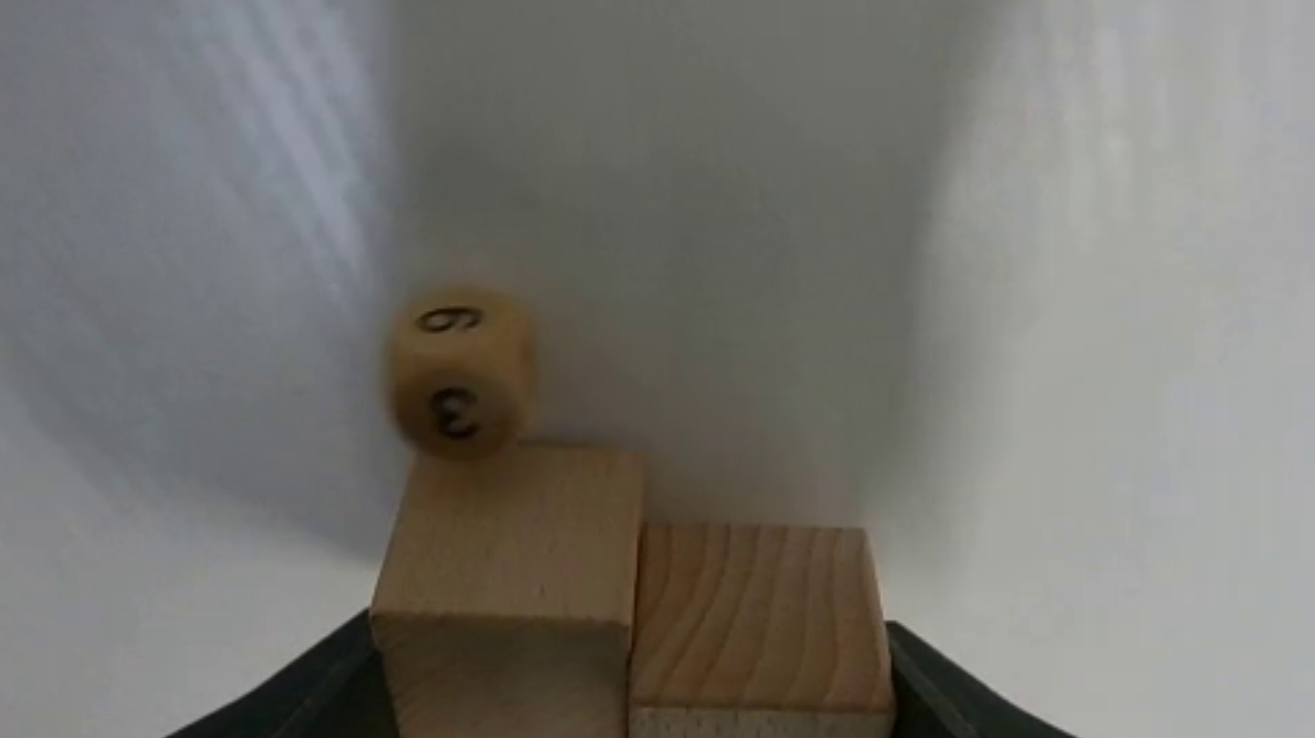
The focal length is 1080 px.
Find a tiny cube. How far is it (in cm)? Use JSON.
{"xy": [501, 610], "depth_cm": 11.8}
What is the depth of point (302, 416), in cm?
14.0
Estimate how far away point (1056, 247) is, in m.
0.12
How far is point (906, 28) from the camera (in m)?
0.11
